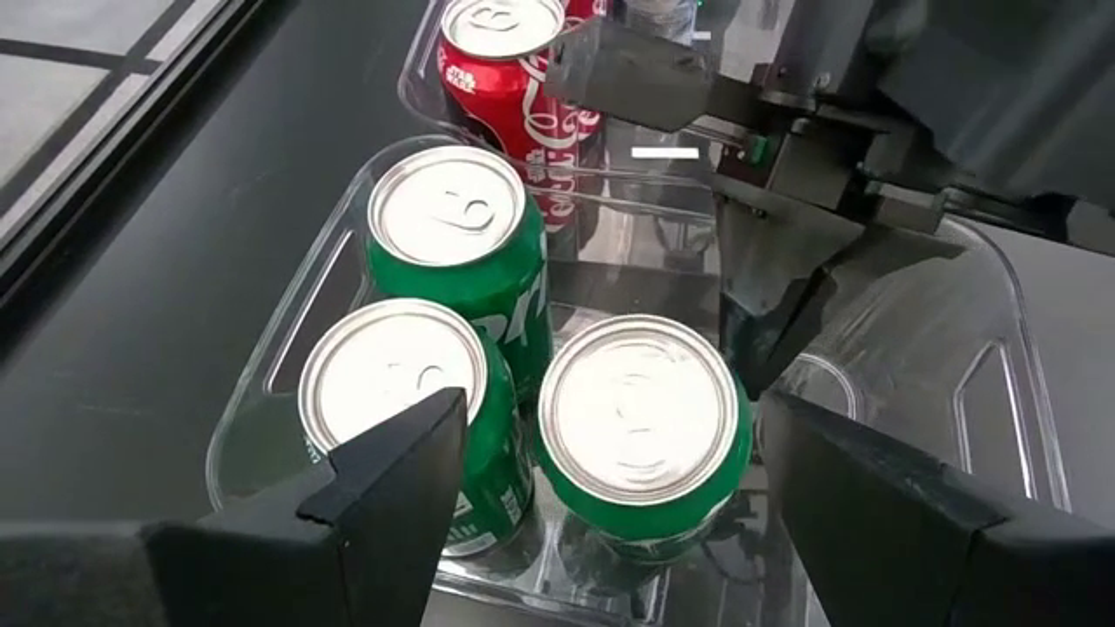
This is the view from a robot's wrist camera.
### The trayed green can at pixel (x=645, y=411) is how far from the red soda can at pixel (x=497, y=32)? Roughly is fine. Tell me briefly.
Estimated: 181 millimetres.

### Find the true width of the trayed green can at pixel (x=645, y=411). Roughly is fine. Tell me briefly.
Something like 61 millimetres.

